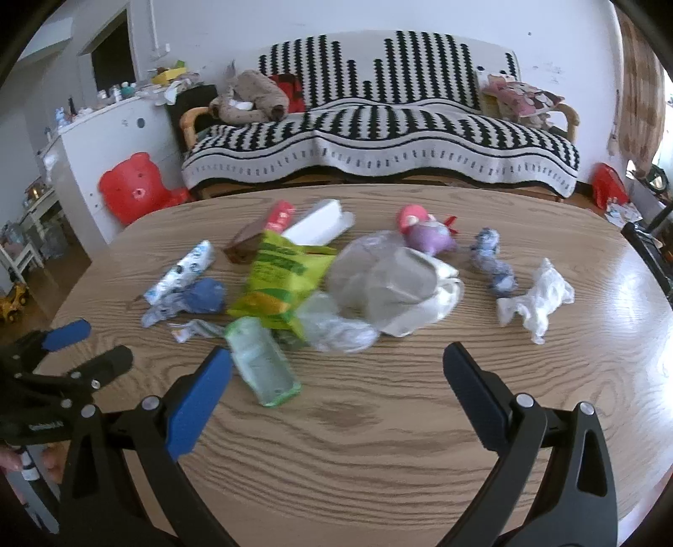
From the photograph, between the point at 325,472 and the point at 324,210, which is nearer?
the point at 325,472

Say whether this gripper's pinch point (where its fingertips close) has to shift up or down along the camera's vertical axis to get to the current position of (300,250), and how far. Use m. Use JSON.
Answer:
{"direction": "up", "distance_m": 0.058}

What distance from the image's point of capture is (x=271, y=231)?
243 mm

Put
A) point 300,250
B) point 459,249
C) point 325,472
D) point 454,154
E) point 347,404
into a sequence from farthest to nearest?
point 454,154, point 459,249, point 300,250, point 347,404, point 325,472

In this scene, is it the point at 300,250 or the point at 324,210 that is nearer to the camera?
the point at 300,250

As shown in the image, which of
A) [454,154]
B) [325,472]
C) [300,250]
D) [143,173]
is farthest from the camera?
[143,173]

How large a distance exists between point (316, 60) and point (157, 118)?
3.241 feet

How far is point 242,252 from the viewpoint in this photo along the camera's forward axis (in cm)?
29.7

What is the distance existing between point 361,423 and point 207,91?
176.0cm

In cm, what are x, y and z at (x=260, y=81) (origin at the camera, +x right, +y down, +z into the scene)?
(-36.8, -91.8, 92.5)

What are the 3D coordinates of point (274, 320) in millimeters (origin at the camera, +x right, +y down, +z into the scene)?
(-53, 37, 209)

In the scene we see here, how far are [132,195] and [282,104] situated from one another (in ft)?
2.635

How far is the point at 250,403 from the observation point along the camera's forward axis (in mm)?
183

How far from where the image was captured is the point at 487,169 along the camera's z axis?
723 mm

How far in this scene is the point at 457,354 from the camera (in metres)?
0.093

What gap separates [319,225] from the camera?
0.299 metres

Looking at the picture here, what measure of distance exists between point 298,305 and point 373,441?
11.9 cm

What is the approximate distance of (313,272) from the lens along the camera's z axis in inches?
8.20

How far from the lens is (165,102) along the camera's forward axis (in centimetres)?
94.8

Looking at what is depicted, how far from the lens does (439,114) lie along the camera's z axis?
0.761 meters

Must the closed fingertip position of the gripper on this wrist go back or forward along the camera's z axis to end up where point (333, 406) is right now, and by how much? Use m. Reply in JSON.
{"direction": "forward", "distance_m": 0.049}

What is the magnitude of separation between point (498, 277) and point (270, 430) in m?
0.246

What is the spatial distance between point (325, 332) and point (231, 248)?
183 millimetres

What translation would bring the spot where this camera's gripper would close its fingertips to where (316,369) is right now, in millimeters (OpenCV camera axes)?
(-19, 40, 73)

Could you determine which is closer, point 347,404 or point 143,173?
point 347,404

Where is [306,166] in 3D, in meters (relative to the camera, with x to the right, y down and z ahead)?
(-0.109, -0.378, 0.831)

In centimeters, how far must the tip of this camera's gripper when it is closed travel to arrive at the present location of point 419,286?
7.9
